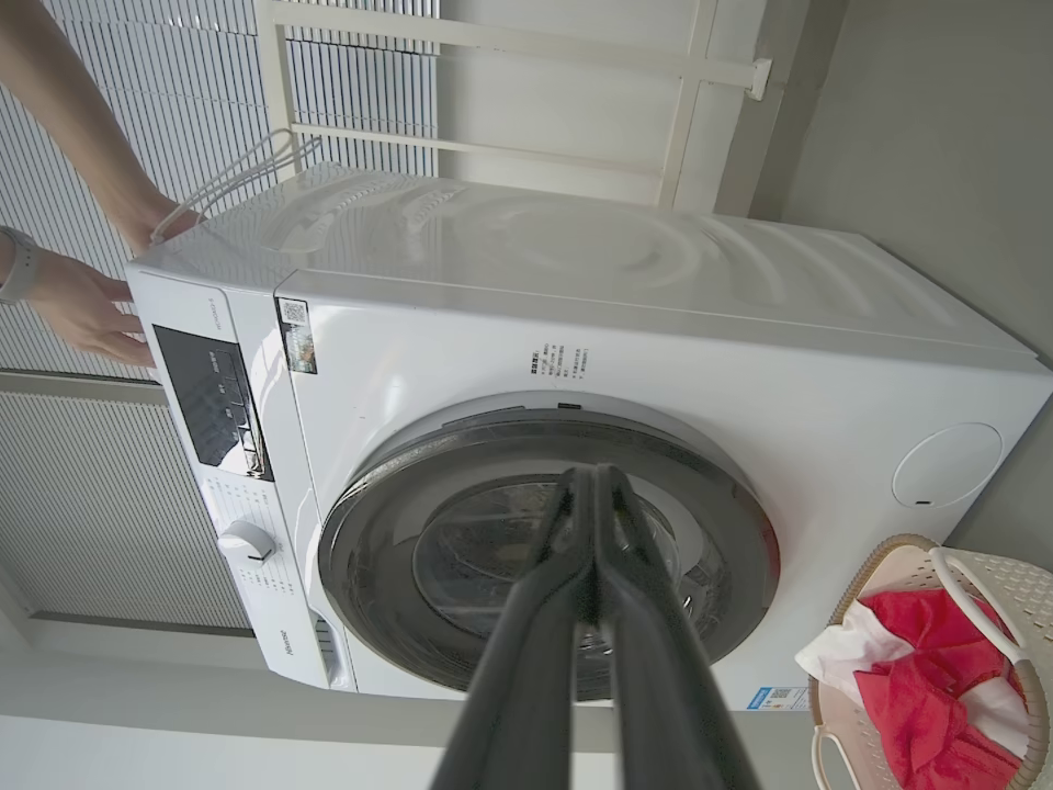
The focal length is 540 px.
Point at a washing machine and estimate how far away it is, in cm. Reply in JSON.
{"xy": [432, 338], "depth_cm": 45.3}
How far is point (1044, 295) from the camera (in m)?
0.54
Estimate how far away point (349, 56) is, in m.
1.01
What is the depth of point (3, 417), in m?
1.38
